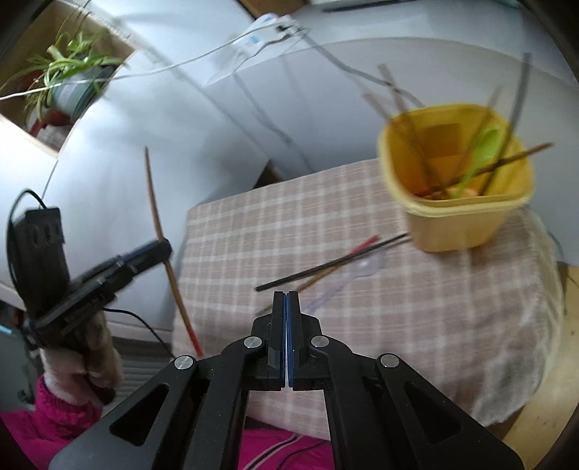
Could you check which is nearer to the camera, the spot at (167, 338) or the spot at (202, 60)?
the spot at (202, 60)

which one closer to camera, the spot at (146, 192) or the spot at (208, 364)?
the spot at (208, 364)

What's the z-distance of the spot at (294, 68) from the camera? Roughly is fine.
0.29 metres

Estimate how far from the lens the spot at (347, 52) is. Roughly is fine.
0.21 metres

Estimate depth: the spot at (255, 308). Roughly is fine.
0.34 metres

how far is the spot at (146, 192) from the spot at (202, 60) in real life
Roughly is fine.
0.35 metres

